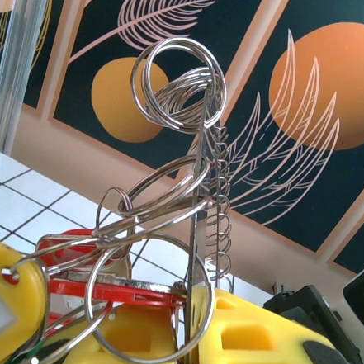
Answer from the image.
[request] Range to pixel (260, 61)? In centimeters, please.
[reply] 61.1 cm
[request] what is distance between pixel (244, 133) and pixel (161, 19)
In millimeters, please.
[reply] 271 mm
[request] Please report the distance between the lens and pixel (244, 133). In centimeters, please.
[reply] 66.2 cm
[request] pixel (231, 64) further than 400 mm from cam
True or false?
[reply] True
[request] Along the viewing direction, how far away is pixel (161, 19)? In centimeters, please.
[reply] 62.3 cm
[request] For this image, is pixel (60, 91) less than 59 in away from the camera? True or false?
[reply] True
